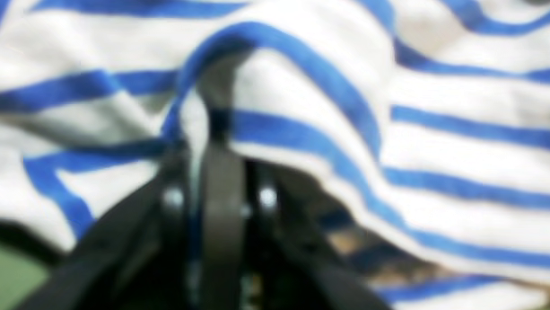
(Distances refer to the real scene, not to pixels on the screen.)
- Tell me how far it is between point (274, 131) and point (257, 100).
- 7 mm
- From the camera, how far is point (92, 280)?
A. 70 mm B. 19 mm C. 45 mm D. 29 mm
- A
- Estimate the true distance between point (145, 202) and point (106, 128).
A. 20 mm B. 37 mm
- B
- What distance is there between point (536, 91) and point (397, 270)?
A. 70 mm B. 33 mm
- A
